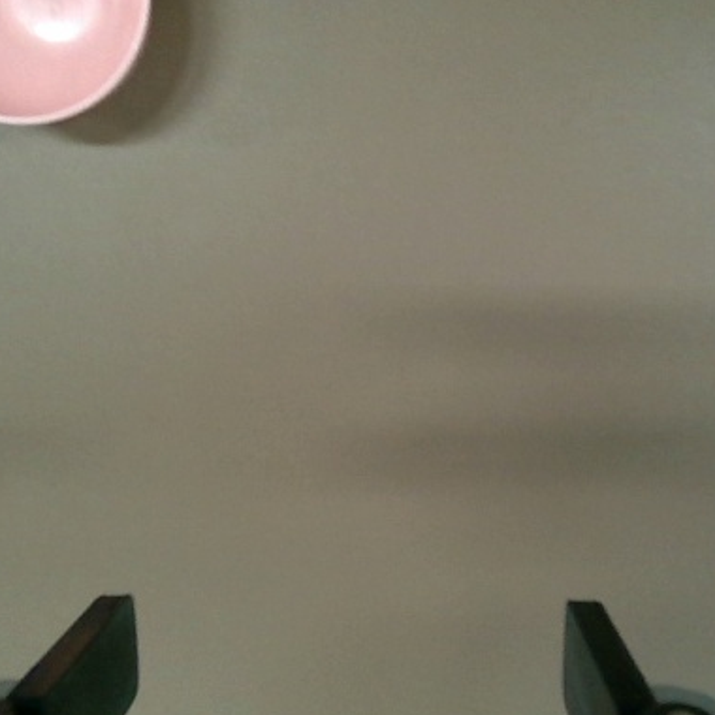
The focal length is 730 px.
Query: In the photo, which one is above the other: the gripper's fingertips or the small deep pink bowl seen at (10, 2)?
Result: The small deep pink bowl seen at (10, 2) appears above the gripper's fingertips in the photo.
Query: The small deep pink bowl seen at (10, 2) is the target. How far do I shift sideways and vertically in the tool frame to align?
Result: Aligning the claw with the small deep pink bowl seen at (10, 2) in the gripper frame takes 204 mm to the left and 224 mm up.
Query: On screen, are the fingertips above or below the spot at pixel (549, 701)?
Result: The fingertips appear above the spot at pixel (549, 701) in the picture.
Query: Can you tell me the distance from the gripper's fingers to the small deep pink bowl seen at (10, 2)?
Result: The fingertips are 400 mm from the small deep pink bowl.
